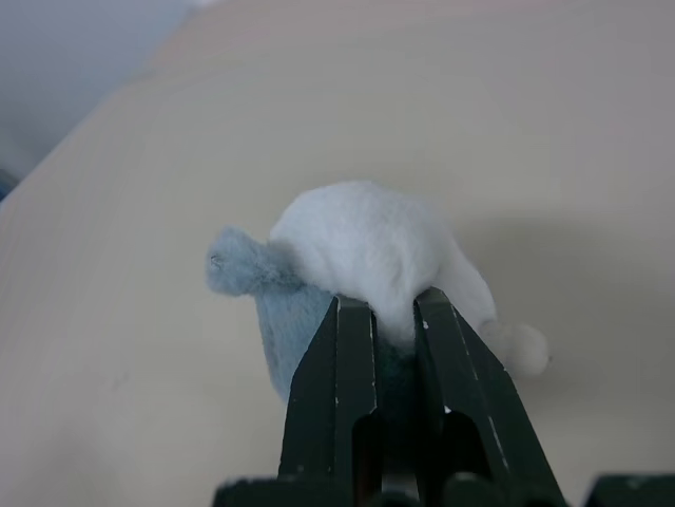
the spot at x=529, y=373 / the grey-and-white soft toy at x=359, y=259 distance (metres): 0.059
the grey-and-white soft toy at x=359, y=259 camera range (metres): 0.086
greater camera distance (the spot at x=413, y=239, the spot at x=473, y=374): spot at x=413, y=239
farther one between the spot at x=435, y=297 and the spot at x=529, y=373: spot at x=529, y=373
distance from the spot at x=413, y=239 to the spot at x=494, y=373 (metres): 0.033
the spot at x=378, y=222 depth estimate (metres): 0.091
